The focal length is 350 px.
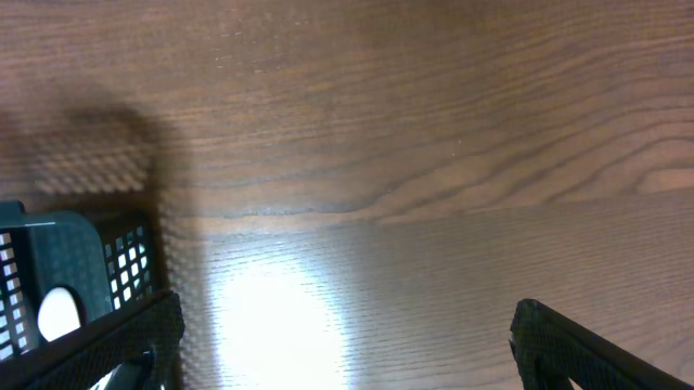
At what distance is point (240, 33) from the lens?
0.270 m

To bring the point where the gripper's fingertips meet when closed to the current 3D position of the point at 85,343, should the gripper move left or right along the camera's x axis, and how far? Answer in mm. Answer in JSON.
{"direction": "left", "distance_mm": 50}

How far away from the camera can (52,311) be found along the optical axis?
0.294 metres

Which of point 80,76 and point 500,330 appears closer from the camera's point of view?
point 80,76

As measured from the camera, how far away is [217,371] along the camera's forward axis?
31.9 cm

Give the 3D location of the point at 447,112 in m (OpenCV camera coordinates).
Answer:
(0.083, -0.065, 0.282)

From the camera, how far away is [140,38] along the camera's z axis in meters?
0.270

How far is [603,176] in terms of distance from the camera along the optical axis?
11.51 inches

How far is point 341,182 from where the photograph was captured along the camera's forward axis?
291 millimetres

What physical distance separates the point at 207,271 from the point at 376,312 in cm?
15.2

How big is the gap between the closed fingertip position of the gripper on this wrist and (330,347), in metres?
0.245

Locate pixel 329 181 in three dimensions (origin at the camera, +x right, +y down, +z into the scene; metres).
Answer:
(-0.012, -0.010, 0.291)

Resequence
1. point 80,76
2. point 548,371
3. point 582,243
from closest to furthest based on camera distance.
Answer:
1. point 548,371
2. point 80,76
3. point 582,243

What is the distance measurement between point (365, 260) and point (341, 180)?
0.239 feet

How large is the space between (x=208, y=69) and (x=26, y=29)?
5.52 inches

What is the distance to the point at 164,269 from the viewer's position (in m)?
0.302

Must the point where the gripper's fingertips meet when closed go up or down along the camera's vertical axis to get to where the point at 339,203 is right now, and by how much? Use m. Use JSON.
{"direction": "up", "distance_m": 0.027}

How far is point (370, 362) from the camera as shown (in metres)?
0.319

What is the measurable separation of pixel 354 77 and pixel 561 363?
0.242 meters

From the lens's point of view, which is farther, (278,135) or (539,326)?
(278,135)

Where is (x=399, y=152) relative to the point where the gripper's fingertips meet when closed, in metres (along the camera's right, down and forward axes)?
(0.046, -0.069, 0.192)

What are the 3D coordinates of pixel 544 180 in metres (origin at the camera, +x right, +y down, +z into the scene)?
(0.168, -0.011, 0.293)

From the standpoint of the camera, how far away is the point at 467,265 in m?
0.305

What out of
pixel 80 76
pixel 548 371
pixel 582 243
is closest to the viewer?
pixel 548 371

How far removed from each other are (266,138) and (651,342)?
390mm

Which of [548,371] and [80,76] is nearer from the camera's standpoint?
[548,371]

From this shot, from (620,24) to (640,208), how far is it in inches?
5.98
